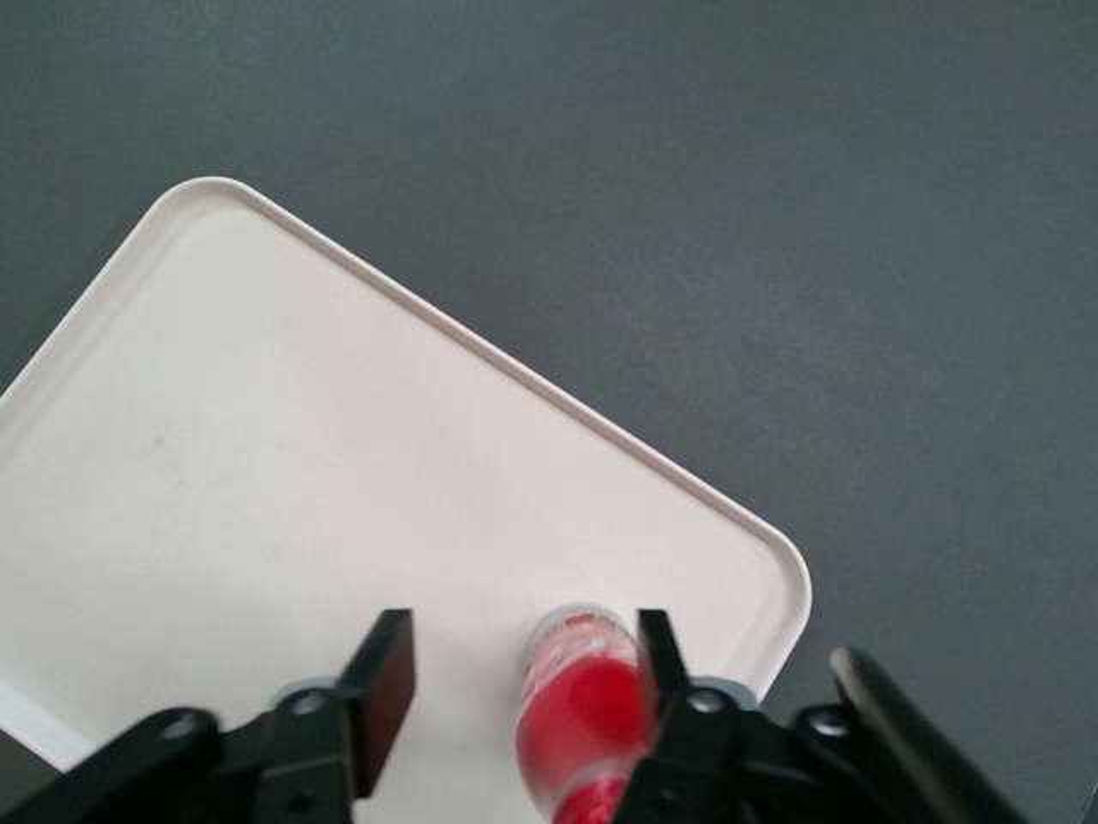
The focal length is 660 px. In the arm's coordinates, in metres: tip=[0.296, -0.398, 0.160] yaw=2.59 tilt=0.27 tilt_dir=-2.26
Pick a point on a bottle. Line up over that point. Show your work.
Bottle: pixel (582, 708)
Going straight down, the gripper lands at: (526, 575)
Error right in the picture ≈ 0.017 m
Error up in the picture ≈ -0.024 m
Picture right, in the arm's axes = (cos(yaw), sin(yaw)) = (cos(2.59), sin(2.59)) = (-0.852, 0.524)
Picture up, in the arm's axes = (-sin(yaw), cos(yaw)) = (-0.524, -0.852)
Move = error right × picture right + error up × picture up = 0.017 × (-0.852, 0.524) + (-0.024) × (-0.524, -0.852) = (-0.002, 0.029) m
Goal = tip + move = (0.296, -0.398) + (-0.002, 0.029) = (0.294, -0.369) m
Length of the move = √((-0.002)² + 0.029²) = 0.029 m
Lined up already (within 0.02 m)? 0.029 ≥ 0.02, so no
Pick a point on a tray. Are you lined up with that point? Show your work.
Tray: pixel (311, 498)
Going straight down, the gripper lands at: (526, 575)
Error right in the picture ≈ -0.099 m
Error up in the picture ≈ 0.037 m
Picture right, in the arm's axes = (cos(yaw), sin(yaw)) = (cos(2.59), sin(2.59)) = (-0.852, 0.524)
Picture up, in the arm's axes = (-sin(yaw), cos(yaw)) = (-0.524, -0.852)
Move = error right × picture right + error up × picture up = -0.099 × (-0.852, 0.524) + 0.037 × (-0.524, -0.852) = (0.065, -0.083) m
Goal = tip + move = (0.296, -0.398) + (0.065, -0.083) = (0.361, -0.481) m
Length of the move = √(0.065² + (-0.083)²) = 0.105 m
Lined up (within 0.02 m)? 0.105 ≥ 0.02, so no
